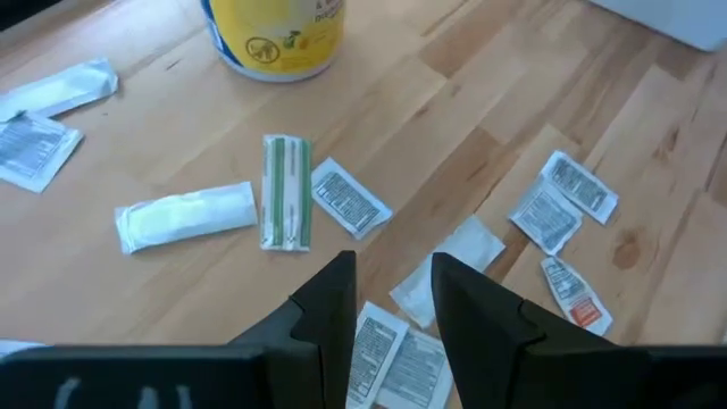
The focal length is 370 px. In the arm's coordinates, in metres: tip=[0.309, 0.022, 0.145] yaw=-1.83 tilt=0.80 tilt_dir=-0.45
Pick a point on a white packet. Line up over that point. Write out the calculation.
White packet: pixel (165, 220)
Spot straight below the gripper: (341, 330)
Error right in the image ≈ -0.122 m
Error up in the image ≈ 0.068 m
Image right, in the arm's axes = (cos(yaw), sin(yaw)) = (cos(-1.83), sin(-1.83)) = (-0.256, -0.967)
Image up, in the arm's axes = (-sin(yaw), cos(yaw)) = (0.967, -0.256)
Move = error right · image right + error up · image up = -0.122 · (-0.256, -0.967) + 0.068 · (0.967, -0.256) = (0.097, 0.101) m
Goal = tip + move = (0.309, 0.022) + (0.097, 0.101) = (0.406, 0.123) m
Distance to move = √(0.097² + 0.101²) = 0.140 m
Lined up already (within 0.02 m)? 0.140 ≥ 0.02, so no
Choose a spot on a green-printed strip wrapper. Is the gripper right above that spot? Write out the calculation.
Green-printed strip wrapper: pixel (286, 149)
Spot straight below the gripper: (341, 330)
Error right in the image ≈ -0.045 m
Error up in the image ≈ 0.129 m
Image right, in the arm's axes = (cos(yaw), sin(yaw)) = (cos(-1.83), sin(-1.83)) = (-0.256, -0.967)
Image up, in the arm's axes = (-sin(yaw), cos(yaw)) = (0.967, -0.256)
Move = error right · image right + error up · image up = -0.045 · (-0.256, -0.967) + 0.129 · (0.967, -0.256) = (0.136, 0.010) m
Goal = tip + move = (0.309, 0.022) + (0.136, 0.010) = (0.445, 0.032) m
Distance to move = √(0.136² + 0.010²) = 0.136 m
Lined up (within 0.02 m)? 0.136 ≥ 0.02, so no
